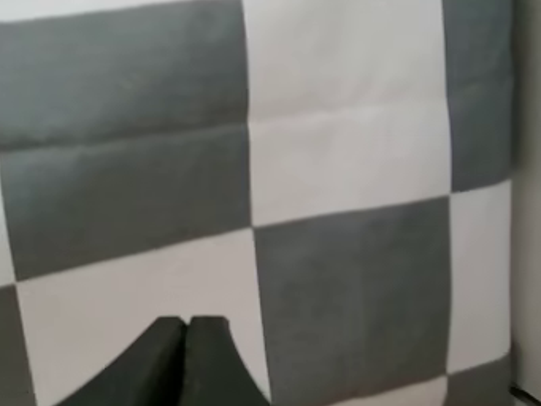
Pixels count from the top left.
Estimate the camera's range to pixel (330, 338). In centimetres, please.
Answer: 47.2
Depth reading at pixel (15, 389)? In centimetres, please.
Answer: 39.4
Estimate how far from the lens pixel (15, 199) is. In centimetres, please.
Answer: 35.6
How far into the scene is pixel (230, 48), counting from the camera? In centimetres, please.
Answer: 38.5
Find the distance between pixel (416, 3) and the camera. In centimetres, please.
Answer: 43.1
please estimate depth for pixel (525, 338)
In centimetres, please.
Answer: 55.0
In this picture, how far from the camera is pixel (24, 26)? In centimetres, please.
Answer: 35.2
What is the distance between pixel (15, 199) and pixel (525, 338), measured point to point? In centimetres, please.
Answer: 43.8
